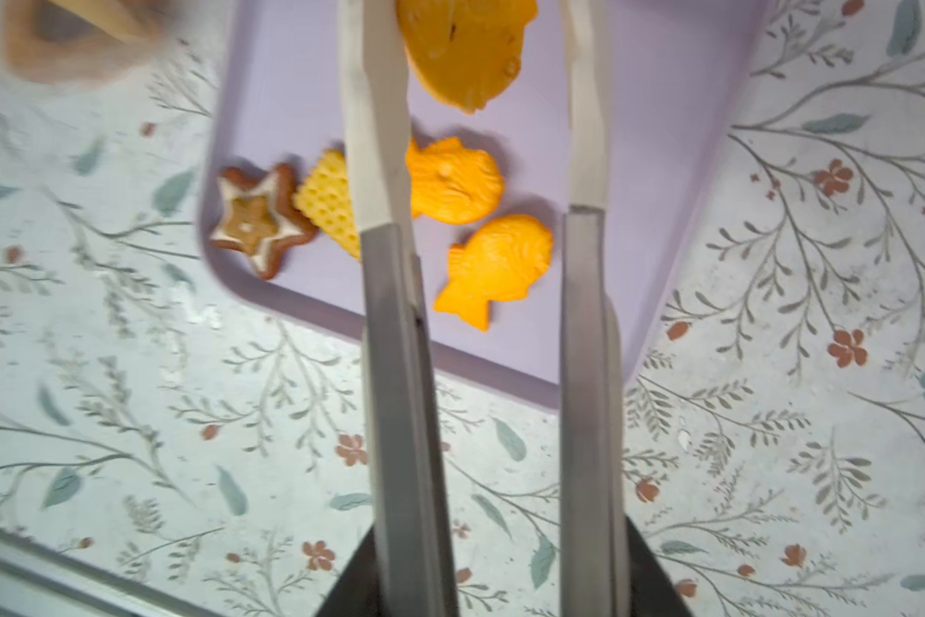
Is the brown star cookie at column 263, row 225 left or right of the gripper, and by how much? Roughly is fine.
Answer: left by 112 millimeters
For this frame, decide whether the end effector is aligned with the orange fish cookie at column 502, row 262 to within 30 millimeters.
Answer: yes
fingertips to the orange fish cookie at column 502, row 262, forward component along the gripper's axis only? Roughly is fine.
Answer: 139 millimeters
